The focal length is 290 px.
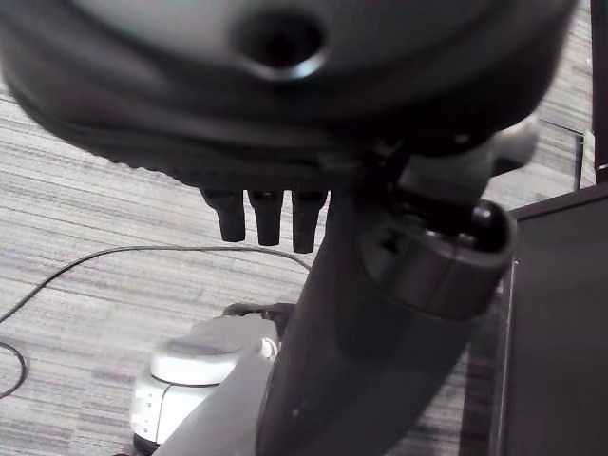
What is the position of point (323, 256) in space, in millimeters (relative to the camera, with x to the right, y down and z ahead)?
(5, 5, 77)

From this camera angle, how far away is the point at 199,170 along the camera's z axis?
0.217ft

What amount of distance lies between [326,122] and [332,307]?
0.044 metres

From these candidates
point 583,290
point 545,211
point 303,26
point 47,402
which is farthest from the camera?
point 47,402

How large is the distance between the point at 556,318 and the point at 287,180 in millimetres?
426

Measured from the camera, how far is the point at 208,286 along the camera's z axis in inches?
22.64

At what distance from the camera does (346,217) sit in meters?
0.068

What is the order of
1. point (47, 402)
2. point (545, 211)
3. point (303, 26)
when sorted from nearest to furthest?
point (303, 26)
point (545, 211)
point (47, 402)

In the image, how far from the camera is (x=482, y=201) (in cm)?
6.0

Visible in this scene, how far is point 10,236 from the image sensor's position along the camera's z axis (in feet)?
1.740

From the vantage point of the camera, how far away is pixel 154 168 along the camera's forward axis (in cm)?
6.7

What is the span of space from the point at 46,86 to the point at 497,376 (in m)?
0.543

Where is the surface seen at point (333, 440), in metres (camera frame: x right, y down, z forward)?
(0.009, 0.062, 0.088)

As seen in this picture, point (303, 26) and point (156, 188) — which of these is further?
point (156, 188)

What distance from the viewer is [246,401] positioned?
0.166 metres

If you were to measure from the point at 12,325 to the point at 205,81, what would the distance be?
0.731m

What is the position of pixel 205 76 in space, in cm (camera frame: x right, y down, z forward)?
(-1.6, -2.6, 4.6)

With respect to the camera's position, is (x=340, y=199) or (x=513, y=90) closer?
(x=513, y=90)

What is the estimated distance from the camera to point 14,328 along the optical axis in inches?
20.60

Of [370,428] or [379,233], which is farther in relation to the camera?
[370,428]

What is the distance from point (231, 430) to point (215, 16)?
0.161 metres

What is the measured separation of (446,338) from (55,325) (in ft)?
2.292

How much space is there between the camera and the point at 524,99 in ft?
0.153
